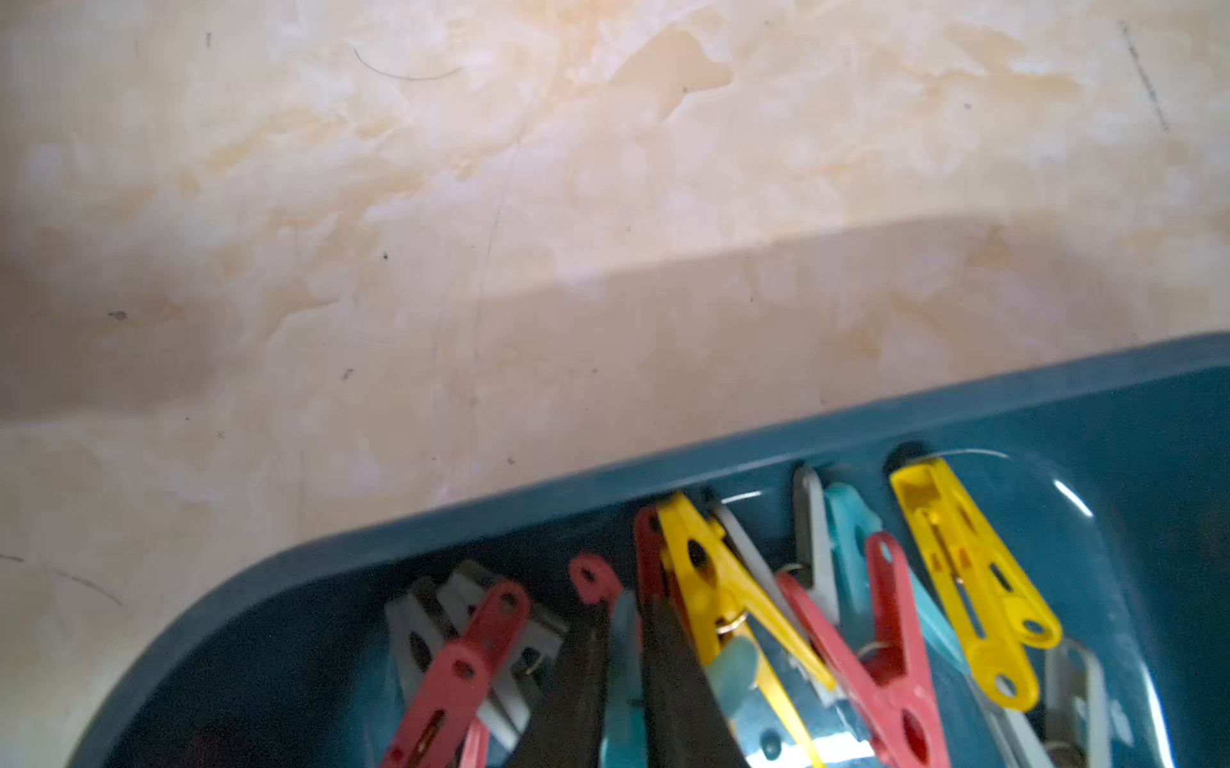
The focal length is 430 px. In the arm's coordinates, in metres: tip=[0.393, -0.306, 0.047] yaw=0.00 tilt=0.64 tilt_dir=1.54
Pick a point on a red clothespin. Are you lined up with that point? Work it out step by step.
Red clothespin: at (455, 689)
Where the gripper would land if it went straight down: (621, 613)
Offset right in the image ≈ -0.034 m
Offset up in the image ≈ -0.010 m
Image right, in the arm's axes = (cos(yaw), sin(yaw)) = (cos(0.00), sin(0.00)) = (1.000, 0.000)
Image up, in the arm's axes = (-sin(yaw), cos(yaw)) = (0.000, 1.000)
Move = offset right × image right + offset up × image up = -0.034 × (1.000, 0.000) + (-0.010) × (0.000, 1.000) = (-0.034, -0.010) m
Goal = tip + move = (0.393, -0.306) + (-0.034, -0.010) = (0.359, -0.316) m
Distance to move = √((-0.034)² + (-0.010)²) = 0.035 m
Lined up (within 0.02 m)? 0.035 ≥ 0.02, so no
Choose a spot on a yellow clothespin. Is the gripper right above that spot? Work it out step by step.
Yellow clothespin: at (971, 564)
Where the gripper would land if it went straight down: (621, 613)
Offset right in the image ≈ 0.092 m
Offset up in the image ≈ 0.008 m
Image right, in the arm's axes = (cos(yaw), sin(yaw)) = (cos(0.00), sin(0.00)) = (1.000, 0.000)
Image up, in the arm's axes = (-sin(yaw), cos(yaw)) = (0.000, 1.000)
Move = offset right × image right + offset up × image up = 0.092 × (1.000, 0.000) + 0.008 × (0.000, 1.000) = (0.092, 0.008) m
Goal = tip + move = (0.393, -0.306) + (0.092, 0.008) = (0.485, -0.298) m
Distance to move = √(0.092² + 0.008²) = 0.092 m
Lined up (within 0.02 m)? 0.092 ≥ 0.02, so no
